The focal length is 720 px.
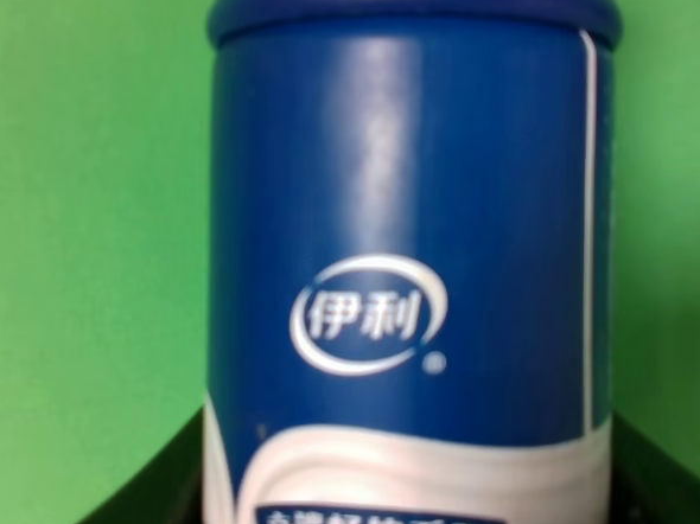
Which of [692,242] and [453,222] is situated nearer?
[453,222]

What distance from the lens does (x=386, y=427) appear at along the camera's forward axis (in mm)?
72

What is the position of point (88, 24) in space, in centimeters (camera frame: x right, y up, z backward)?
(-4.7, 4.3, -13.0)

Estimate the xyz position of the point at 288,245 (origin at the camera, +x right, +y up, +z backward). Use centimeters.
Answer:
(-0.6, 0.2, -7.4)

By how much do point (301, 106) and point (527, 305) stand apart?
0.03 meters

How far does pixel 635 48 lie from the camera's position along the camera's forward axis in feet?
0.43

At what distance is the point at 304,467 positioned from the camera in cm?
7.4

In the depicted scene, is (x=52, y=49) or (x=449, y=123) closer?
(x=449, y=123)

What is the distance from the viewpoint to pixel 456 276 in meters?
0.07

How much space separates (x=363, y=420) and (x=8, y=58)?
0.324 feet

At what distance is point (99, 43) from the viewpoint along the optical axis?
130 mm

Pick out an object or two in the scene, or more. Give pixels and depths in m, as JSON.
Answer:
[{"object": "can", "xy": [407, 266], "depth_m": 0.071}]

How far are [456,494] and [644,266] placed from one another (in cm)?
7.2

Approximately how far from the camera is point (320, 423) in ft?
0.24

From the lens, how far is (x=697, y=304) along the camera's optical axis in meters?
0.13

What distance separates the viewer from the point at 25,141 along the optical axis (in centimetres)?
12.7
